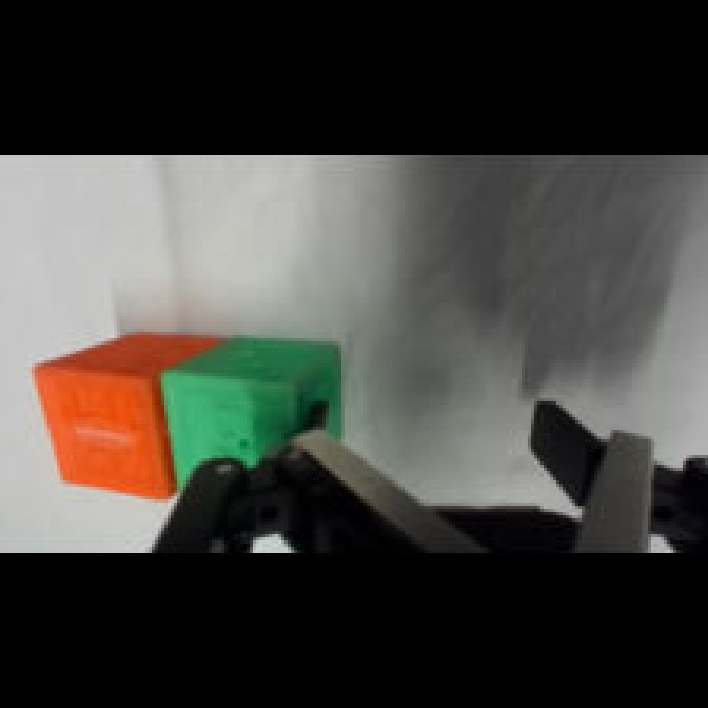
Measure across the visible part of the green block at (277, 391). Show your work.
Real span ≈ 7.2 cm
Endpoints: (169, 426), (338, 372)
Apparent span = √((338 − 169)² + (426 − 372)²) = 177 px
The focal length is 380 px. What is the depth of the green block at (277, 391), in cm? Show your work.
Depth = focal length × real span ÷ apparent span = 380 × 7.2 ÷ 177 = 15.5 cm
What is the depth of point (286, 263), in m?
0.17
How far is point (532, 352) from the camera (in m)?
0.17
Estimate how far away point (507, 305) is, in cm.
16.6
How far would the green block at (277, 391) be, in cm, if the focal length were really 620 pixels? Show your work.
Depth = focal length × real span ÷ apparent span = 620 × 7.2 ÷ 177 = 25.2 cm
